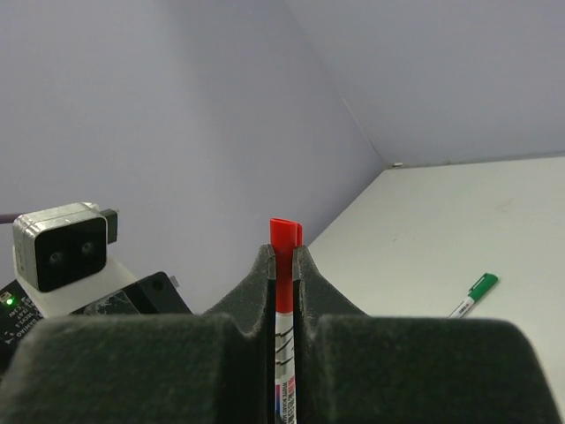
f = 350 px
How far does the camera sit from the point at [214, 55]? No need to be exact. Looks like 709 millimeters.
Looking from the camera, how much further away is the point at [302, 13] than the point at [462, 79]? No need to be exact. Close to 167 millimeters.
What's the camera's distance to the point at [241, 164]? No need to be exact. Depth: 755 millimeters.
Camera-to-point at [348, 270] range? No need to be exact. About 617 millimeters.
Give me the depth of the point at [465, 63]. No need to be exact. The depth is 558 millimeters.
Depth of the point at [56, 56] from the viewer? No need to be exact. It's about 600 millimeters away.
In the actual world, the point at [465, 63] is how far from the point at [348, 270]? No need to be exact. About 395 millimeters, straight-line.
